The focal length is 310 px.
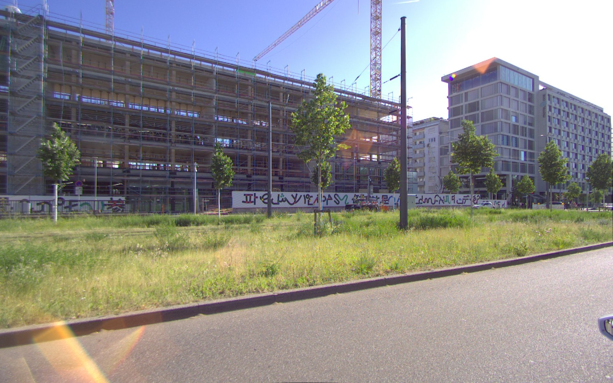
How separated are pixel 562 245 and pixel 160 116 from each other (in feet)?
143

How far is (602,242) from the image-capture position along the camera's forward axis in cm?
992

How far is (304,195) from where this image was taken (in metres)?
44.9

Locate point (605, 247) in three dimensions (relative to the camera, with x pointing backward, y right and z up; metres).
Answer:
(-9.14, 8.63, -1.50)

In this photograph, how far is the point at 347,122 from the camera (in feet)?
36.6

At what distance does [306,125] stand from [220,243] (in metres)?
5.43

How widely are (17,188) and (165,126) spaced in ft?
65.0

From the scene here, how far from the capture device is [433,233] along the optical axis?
9.87 m

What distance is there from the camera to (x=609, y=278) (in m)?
5.88

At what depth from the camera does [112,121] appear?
147 feet

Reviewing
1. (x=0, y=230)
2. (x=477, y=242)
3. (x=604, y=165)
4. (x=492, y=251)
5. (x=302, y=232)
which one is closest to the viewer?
(x=492, y=251)

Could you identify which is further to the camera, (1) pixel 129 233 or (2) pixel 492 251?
(1) pixel 129 233

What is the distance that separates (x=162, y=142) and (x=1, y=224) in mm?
25963

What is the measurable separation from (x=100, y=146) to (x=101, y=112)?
4595 mm

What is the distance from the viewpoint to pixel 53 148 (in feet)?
62.6

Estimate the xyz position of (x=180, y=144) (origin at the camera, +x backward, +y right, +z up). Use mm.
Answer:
(-41008, -16705, 6233)

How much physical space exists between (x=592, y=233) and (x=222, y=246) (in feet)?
40.8

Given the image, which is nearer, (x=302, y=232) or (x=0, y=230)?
(x=302, y=232)

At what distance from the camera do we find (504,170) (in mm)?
78073

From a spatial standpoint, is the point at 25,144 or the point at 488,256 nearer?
the point at 488,256

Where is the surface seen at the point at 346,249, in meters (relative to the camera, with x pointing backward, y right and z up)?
(-7.86, 0.94, -1.33)

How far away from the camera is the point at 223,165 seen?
24610mm

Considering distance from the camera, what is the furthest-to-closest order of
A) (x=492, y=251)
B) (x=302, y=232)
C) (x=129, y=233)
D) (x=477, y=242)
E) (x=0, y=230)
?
1. (x=0, y=230)
2. (x=129, y=233)
3. (x=302, y=232)
4. (x=477, y=242)
5. (x=492, y=251)
